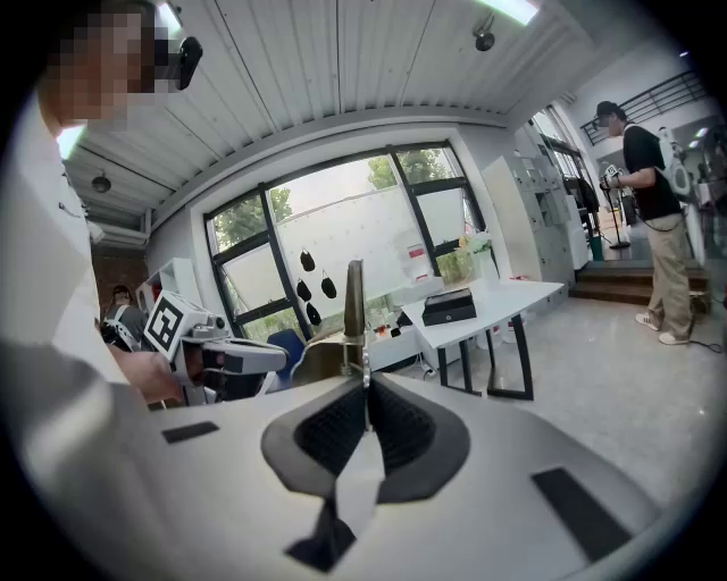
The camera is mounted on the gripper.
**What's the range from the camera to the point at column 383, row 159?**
Maybe 196.3 cm.

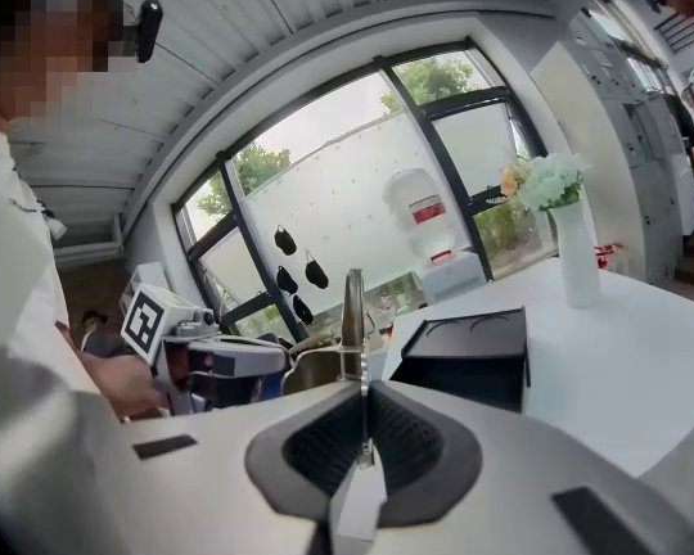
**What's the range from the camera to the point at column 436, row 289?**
Maybe 85.2 cm.

